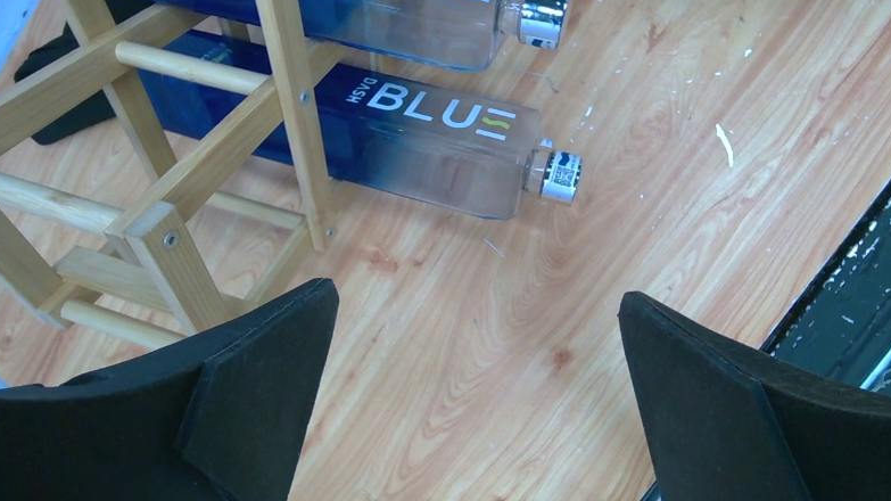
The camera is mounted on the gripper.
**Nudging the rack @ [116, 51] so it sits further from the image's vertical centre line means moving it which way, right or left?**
left

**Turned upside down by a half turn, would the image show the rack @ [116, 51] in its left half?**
no

